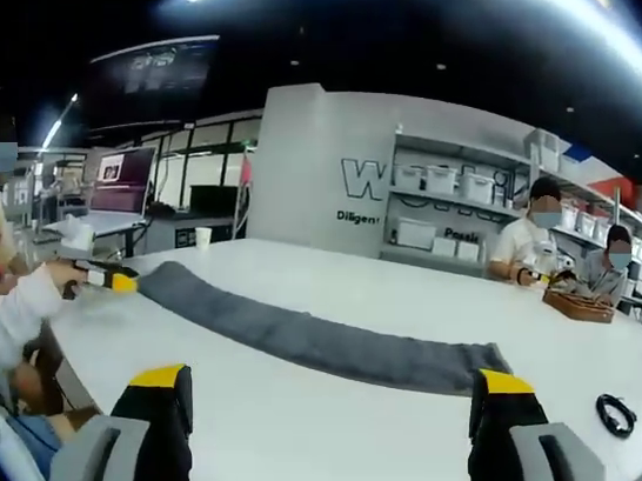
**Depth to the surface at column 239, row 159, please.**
380 centimeters

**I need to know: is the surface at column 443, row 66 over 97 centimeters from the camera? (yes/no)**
yes

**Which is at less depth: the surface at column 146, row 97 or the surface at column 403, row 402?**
the surface at column 403, row 402

